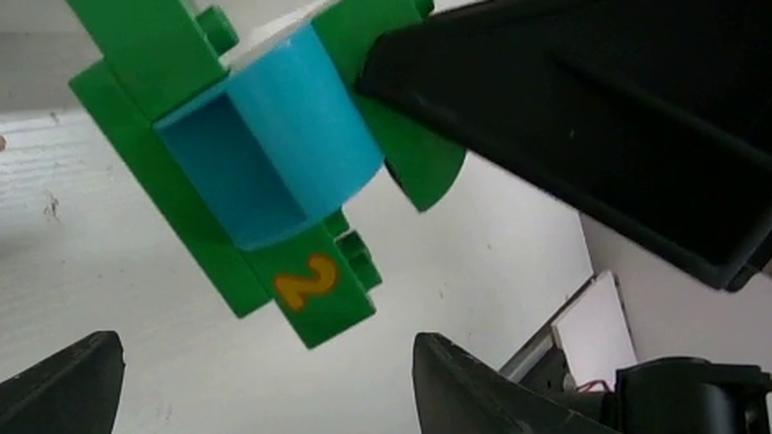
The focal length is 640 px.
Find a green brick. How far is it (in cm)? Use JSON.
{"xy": [127, 128], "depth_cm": 13.3}
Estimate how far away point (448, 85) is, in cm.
13.0
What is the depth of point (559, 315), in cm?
56.7
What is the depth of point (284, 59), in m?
0.123
